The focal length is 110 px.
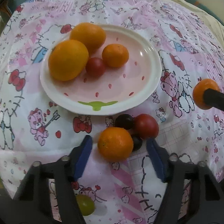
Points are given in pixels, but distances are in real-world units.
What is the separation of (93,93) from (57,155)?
102 mm

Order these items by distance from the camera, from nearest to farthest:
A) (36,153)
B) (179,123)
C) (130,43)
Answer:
(36,153) < (179,123) < (130,43)

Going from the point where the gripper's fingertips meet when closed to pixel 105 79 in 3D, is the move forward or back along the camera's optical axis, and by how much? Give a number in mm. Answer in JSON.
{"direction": "forward", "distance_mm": 31}

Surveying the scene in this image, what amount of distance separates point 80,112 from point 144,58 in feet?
0.47

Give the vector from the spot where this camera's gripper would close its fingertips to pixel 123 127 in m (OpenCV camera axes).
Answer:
(0.006, -0.013, 0.005)

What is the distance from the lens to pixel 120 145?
0.11 meters

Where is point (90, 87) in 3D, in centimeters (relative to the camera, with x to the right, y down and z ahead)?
(-3.3, -3.7, 15.5)

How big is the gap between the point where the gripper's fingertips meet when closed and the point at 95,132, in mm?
32

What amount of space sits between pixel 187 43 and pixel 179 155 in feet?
1.02

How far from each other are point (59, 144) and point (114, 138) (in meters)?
0.07

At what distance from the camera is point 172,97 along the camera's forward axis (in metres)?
0.16

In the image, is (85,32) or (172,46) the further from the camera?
(172,46)

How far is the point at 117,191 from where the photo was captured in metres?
0.12

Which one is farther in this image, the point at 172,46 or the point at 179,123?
the point at 172,46

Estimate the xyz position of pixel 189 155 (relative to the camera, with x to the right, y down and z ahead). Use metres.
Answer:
(0.124, 0.071, 0.127)

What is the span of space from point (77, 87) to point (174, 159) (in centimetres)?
15.0

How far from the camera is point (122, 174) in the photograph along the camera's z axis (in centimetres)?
12.7

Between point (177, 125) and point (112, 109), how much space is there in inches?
4.49

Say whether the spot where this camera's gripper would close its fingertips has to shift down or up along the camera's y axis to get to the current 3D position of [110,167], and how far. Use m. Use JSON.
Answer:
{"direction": "down", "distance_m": 0.041}

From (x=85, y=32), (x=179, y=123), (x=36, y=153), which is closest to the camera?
(x=36, y=153)

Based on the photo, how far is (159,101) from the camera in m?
0.16

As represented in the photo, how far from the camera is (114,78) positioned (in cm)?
16.5

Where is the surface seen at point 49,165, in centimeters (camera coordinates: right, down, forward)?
(-5.1, 4.3, 6.8)

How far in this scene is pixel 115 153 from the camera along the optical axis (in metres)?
0.11

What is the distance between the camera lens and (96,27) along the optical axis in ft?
0.44

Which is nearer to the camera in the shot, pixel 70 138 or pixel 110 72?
pixel 70 138

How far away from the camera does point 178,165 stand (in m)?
0.06
